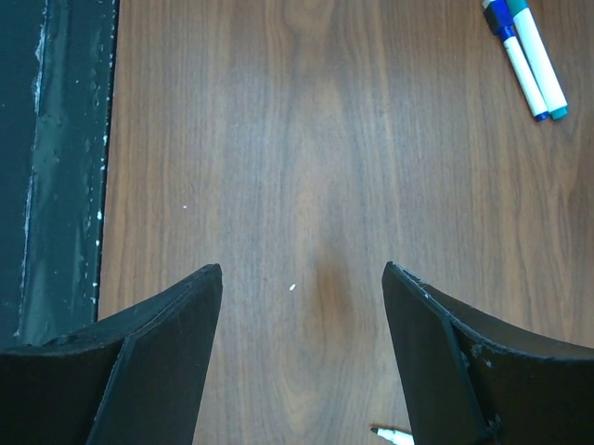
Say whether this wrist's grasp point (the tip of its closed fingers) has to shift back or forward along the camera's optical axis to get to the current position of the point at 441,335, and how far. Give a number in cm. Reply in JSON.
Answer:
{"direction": "back", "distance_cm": 6.4}

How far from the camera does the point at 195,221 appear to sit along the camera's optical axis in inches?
11.88

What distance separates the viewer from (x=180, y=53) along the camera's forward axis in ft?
1.04

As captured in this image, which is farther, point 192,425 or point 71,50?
point 71,50

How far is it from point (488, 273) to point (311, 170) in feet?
0.53

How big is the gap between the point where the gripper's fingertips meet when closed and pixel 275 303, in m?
0.15

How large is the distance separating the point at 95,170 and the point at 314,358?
9.49 inches

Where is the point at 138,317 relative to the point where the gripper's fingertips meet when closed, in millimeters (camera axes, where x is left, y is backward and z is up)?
(40, 59, -4)

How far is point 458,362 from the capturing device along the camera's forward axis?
0.249ft

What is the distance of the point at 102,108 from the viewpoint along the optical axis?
0.31m

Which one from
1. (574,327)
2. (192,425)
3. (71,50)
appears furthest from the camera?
(71,50)

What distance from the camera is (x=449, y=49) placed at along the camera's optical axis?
302mm

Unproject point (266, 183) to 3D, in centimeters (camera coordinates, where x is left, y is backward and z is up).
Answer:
(3.1, -30.1, 3.7)

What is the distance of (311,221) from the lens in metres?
0.30

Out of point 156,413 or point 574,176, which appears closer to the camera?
point 156,413

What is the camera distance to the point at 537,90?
286mm

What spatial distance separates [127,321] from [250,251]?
0.21 metres

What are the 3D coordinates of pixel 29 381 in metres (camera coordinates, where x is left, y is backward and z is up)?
(0.038, -0.049, -0.021)

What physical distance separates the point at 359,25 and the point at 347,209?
15.9 centimetres

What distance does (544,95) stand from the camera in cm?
28.7

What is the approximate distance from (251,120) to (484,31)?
0.687 ft

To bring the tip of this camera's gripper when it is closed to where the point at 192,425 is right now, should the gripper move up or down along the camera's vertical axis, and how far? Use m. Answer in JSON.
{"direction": "down", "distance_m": 0.044}

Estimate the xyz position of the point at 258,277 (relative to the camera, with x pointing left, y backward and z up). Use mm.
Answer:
(37, -294, -40)

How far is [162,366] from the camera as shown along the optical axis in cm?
8.9

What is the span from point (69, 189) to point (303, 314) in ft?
0.74

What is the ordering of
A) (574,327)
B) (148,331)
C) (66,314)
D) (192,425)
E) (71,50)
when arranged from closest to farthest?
(148,331) < (192,425) < (574,327) < (66,314) < (71,50)

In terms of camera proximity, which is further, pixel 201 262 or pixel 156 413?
pixel 201 262
